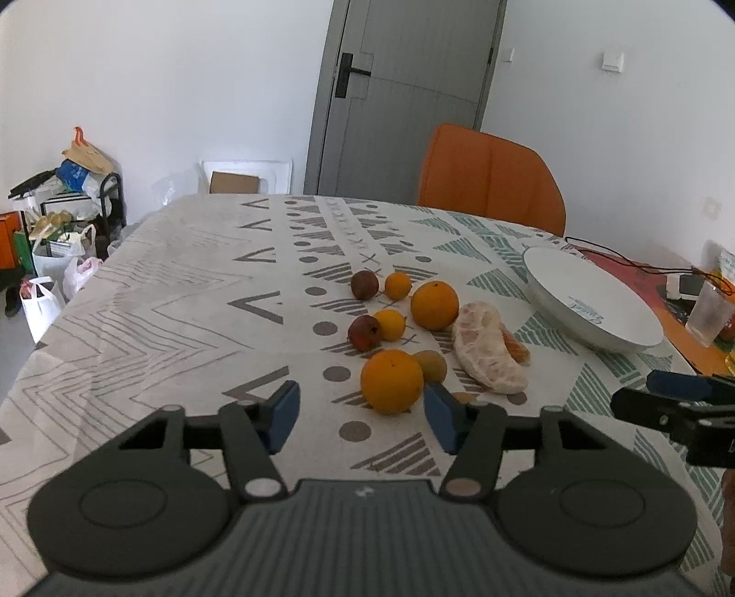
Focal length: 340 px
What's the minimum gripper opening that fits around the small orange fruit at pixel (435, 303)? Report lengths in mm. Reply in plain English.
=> Looks like 40 mm.
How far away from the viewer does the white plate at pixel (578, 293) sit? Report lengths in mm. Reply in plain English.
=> Approximately 384 mm.
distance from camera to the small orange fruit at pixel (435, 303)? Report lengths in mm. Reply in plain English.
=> It's roughly 267 mm from the lens.
